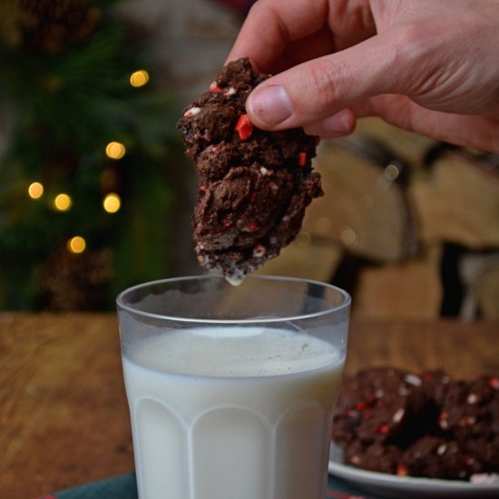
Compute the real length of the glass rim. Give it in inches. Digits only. 3.3
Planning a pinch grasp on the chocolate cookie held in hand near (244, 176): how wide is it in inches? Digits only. 1.6
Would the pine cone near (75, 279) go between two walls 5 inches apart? yes
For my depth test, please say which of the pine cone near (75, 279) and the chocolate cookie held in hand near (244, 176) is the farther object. pine cone
